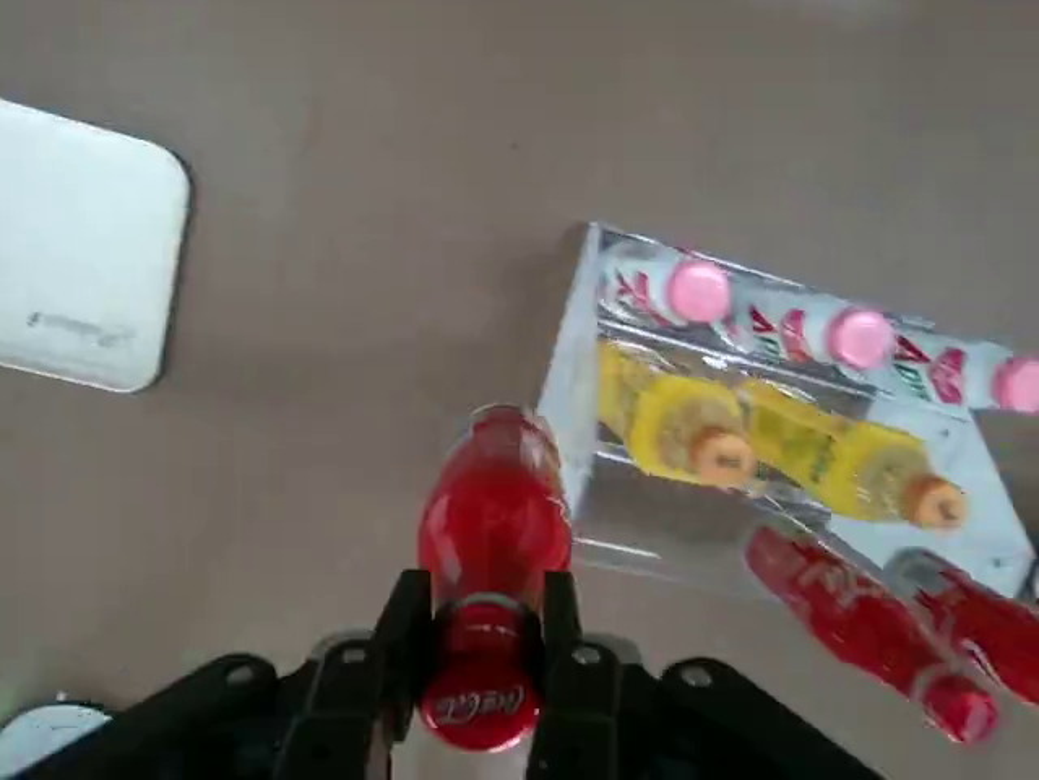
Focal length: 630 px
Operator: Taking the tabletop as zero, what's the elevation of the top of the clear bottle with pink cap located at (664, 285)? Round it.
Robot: 20 cm.
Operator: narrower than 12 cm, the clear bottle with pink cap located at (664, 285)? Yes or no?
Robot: Yes.
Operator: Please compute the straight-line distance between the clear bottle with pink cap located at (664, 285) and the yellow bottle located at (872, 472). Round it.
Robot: 17 cm.
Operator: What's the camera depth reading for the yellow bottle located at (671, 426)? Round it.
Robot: 34 cm.
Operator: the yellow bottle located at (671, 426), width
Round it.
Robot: 6 cm.
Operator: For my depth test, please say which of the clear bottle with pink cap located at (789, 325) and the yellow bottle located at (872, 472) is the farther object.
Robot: The clear bottle with pink cap.
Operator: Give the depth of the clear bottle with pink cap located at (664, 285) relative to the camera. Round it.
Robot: 42 cm.
